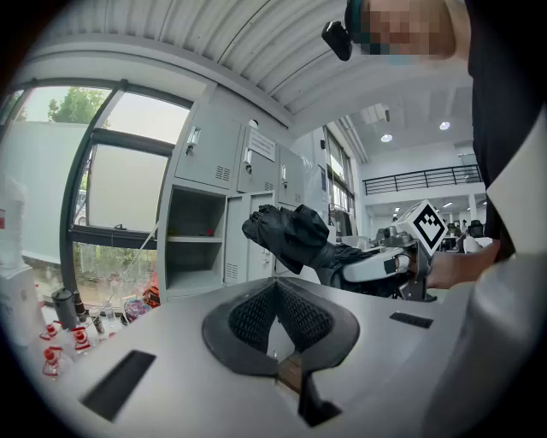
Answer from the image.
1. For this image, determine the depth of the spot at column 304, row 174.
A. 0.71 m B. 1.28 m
B
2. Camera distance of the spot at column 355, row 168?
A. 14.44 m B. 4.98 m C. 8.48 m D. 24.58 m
B
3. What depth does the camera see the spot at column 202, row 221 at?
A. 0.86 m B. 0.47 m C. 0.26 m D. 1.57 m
A
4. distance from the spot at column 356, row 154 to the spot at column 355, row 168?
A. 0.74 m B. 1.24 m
A
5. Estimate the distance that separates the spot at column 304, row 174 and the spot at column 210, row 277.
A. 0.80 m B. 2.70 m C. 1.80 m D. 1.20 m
D
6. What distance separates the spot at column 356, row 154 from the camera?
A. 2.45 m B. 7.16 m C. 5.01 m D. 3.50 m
C
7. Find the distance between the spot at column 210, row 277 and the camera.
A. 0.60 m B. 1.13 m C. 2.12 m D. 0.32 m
A
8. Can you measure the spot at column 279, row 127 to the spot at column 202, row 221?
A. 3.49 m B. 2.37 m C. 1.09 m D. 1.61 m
D
